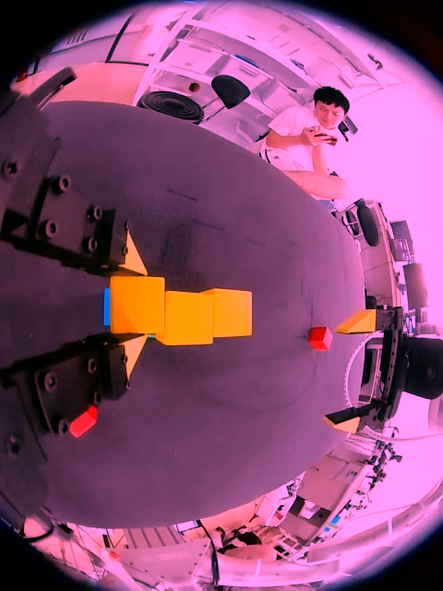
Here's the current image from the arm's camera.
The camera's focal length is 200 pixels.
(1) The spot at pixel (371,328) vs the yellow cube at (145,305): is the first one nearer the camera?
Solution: No.
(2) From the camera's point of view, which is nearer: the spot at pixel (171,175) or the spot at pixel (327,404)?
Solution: The spot at pixel (171,175).
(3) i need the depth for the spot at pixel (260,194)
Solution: 28.9 centimeters.
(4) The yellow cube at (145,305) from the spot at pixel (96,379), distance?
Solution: 4.6 centimeters.
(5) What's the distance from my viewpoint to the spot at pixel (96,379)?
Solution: 6.5 centimeters.
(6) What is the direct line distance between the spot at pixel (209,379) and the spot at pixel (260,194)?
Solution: 29.7 centimeters.
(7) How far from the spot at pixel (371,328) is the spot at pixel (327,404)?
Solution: 31.5 centimeters.
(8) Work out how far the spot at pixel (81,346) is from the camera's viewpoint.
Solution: 6.7 centimeters.
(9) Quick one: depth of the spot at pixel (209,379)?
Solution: 21.2 centimeters.
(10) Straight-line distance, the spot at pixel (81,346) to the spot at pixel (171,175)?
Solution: 23.3 centimeters.
